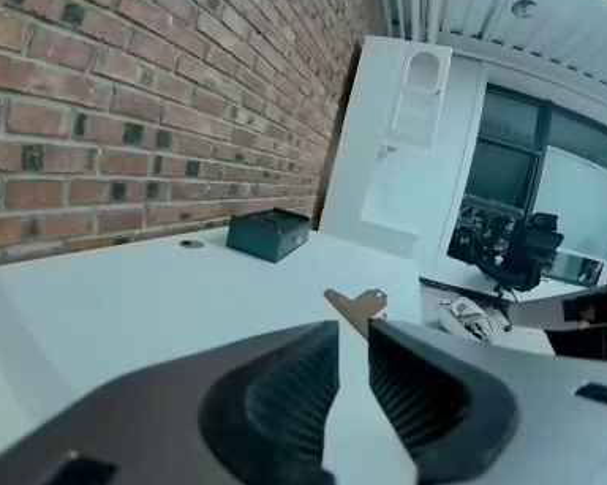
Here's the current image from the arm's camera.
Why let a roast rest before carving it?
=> Resting helps the meat keep its juices when it is cut.
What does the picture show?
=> A gripper is held over a white table beside a brick wall, with a dark box and a small brown object on the table and an office chair by the windows.
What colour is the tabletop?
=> White.
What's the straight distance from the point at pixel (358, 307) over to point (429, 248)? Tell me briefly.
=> Around 237 centimetres.
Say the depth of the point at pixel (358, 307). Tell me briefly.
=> Around 43 centimetres.
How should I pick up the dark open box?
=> Grip one of its side walls.
